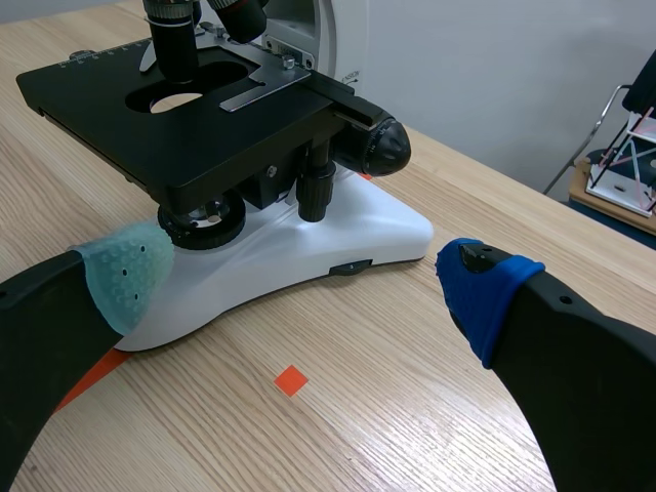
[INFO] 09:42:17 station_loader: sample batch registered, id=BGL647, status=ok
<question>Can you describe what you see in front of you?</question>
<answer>A white and black microscope stands on a light wooden table, with a small red-orange square on the tabletop in front of it. Two black gripper fingers reach in from the left and right, one with a pale teal covering at its tip and the other wrapped in blue. A plain pale wall is behind, with part of some furniture with metal legs at the right edge.</answer>
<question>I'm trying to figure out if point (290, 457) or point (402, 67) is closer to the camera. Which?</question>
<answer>point (290, 457)</answer>
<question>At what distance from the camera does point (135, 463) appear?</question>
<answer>262 mm</answer>
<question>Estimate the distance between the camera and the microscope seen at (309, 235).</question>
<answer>339 mm</answer>
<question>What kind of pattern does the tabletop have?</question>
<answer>Light wood grain.</answer>
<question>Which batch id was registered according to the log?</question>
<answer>The registered batch id is BGL647.</answer>
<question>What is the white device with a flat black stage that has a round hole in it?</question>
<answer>A microscope.</answer>
